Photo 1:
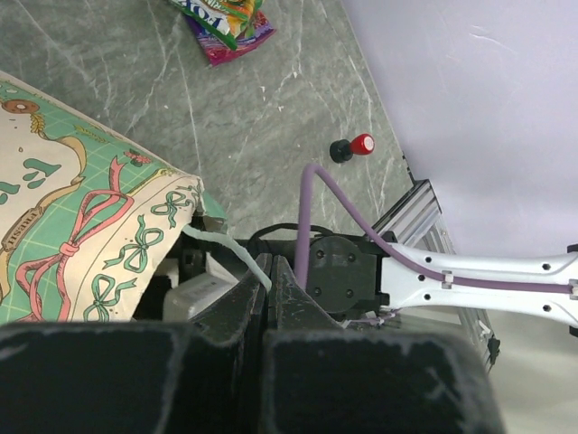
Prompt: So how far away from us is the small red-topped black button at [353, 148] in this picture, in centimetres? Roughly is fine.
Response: 61 centimeters.

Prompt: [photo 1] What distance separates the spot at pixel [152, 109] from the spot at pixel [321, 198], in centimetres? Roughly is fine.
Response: 31 centimeters.

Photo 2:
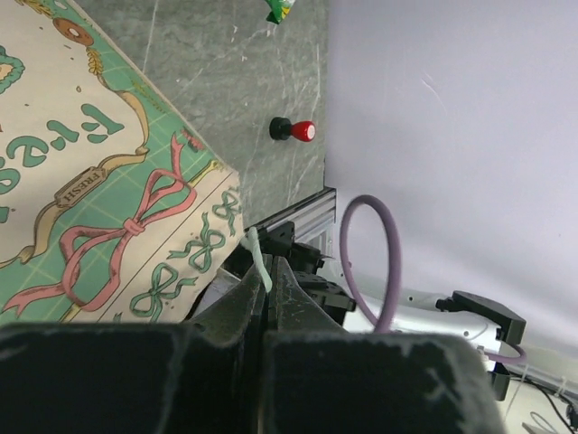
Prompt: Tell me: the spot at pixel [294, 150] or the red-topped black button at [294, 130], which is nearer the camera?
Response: The red-topped black button at [294, 130].

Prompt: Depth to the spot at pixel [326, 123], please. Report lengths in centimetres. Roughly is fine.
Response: 84 centimeters.

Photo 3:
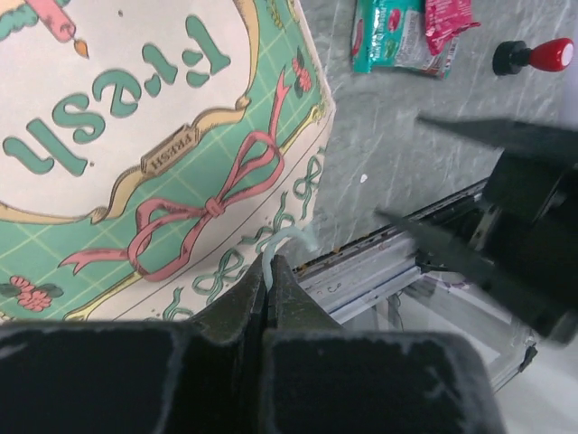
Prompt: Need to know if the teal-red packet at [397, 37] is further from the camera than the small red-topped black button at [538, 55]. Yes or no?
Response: No.

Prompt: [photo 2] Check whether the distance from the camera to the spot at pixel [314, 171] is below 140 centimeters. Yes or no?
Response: Yes.

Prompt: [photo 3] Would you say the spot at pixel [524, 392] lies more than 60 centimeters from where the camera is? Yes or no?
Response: Yes.

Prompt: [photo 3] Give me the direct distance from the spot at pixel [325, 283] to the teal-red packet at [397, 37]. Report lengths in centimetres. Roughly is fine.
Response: 27 centimeters.

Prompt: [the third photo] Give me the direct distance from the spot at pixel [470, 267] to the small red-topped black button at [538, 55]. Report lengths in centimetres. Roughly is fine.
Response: 35 centimeters.

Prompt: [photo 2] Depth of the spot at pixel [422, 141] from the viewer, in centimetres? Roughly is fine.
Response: 72 centimeters.

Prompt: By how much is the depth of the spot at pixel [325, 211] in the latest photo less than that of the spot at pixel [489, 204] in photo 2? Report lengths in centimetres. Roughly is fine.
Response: 30 centimeters.

